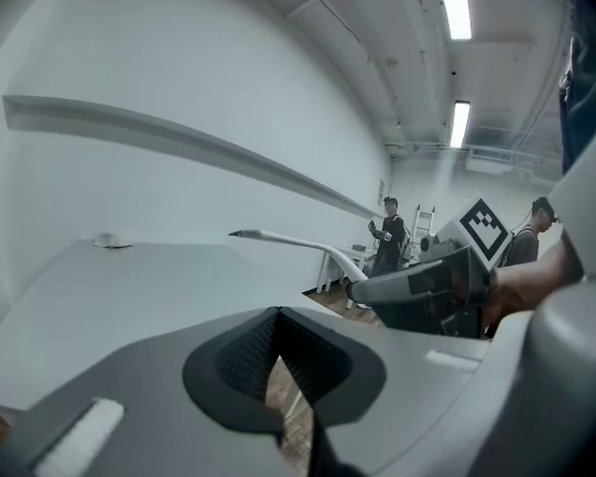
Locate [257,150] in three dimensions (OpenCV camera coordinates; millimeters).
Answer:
(-298, -662, 1122)

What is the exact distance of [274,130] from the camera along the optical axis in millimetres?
1190

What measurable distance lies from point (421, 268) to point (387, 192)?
4.484m

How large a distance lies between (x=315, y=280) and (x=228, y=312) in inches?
78.73

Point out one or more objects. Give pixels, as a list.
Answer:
- squeegee blade (111, 241)

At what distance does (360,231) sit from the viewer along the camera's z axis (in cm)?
320.7

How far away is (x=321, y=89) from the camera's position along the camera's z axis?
4.800 ft

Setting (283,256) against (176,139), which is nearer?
(176,139)

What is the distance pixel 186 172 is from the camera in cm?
87.3

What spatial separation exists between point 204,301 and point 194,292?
0.065 metres

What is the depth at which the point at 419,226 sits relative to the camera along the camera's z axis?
3.595 meters

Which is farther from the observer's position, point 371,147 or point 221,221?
point 371,147

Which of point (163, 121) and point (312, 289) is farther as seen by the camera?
point (312, 289)

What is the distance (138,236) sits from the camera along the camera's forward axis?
740mm

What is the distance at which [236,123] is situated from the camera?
93.7 cm

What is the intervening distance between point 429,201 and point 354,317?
136.26 inches

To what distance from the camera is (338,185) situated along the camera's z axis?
2076mm

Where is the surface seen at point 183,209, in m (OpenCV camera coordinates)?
(-0.739, -0.181, 0.920)
